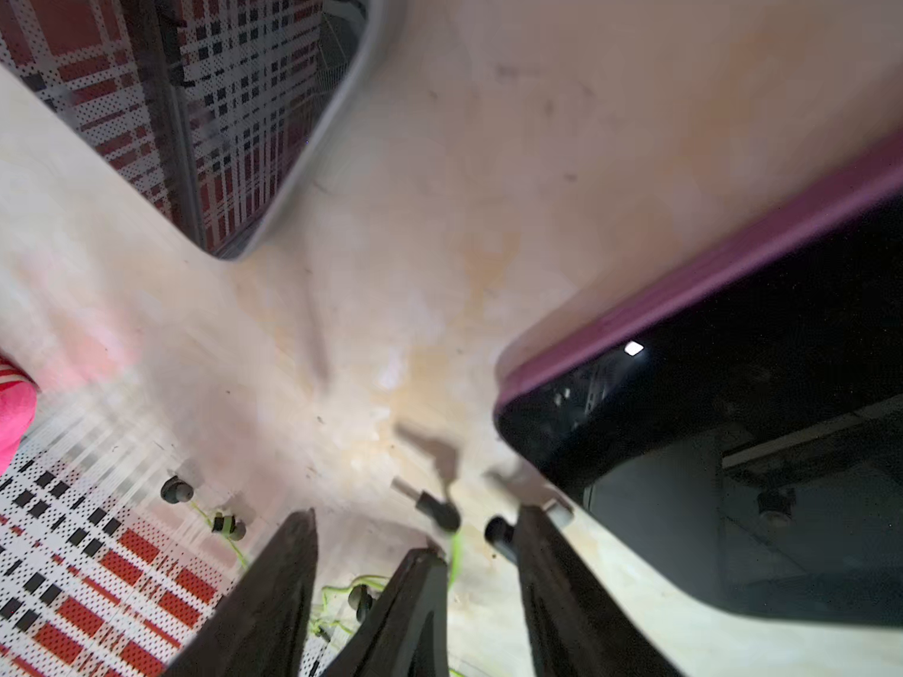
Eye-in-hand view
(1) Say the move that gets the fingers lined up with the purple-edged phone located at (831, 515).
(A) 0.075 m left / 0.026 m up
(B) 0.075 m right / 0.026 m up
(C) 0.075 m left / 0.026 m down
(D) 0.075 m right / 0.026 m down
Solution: B
